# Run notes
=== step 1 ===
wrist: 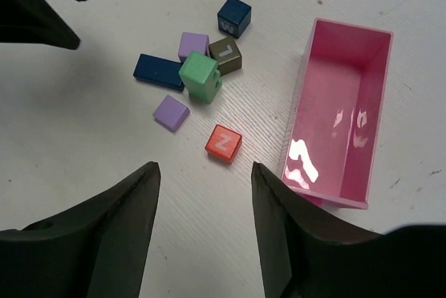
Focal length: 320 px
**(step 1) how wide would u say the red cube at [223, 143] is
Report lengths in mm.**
31 millimetres

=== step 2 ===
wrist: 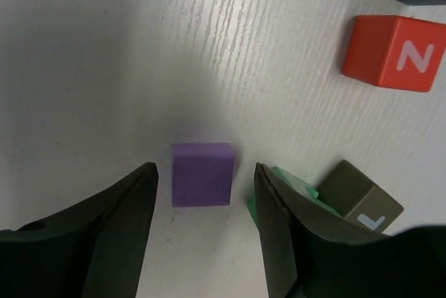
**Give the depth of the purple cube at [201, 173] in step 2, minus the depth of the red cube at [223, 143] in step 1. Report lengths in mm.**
-169 millimetres

